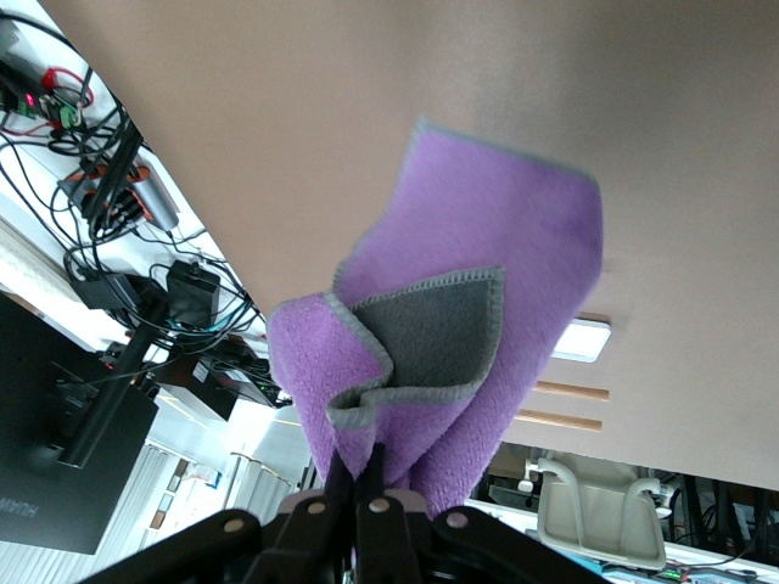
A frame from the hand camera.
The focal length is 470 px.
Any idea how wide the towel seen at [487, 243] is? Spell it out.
four inches
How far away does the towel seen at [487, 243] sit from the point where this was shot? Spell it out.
eight inches
